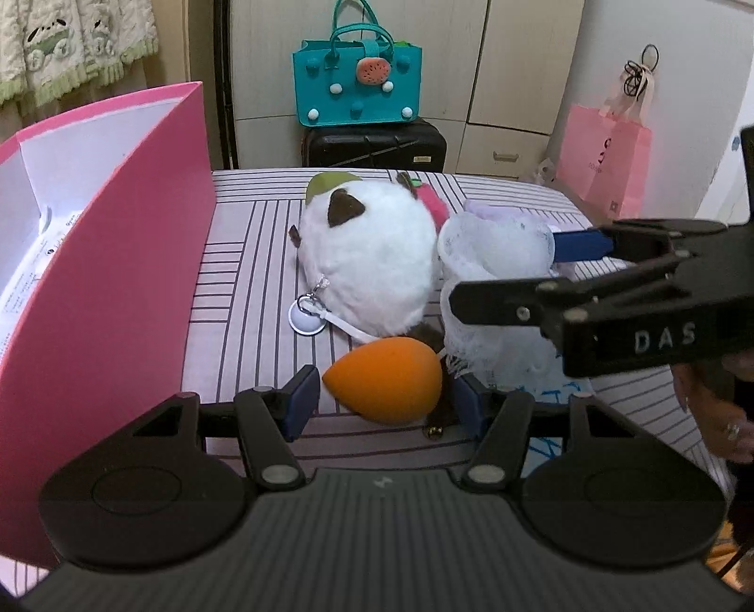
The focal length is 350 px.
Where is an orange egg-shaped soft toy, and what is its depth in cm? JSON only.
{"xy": [389, 381], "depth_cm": 13.6}
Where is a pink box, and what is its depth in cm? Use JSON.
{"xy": [95, 342], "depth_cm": 7.7}
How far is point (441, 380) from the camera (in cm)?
14.5
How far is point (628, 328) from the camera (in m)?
0.072
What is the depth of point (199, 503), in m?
0.043
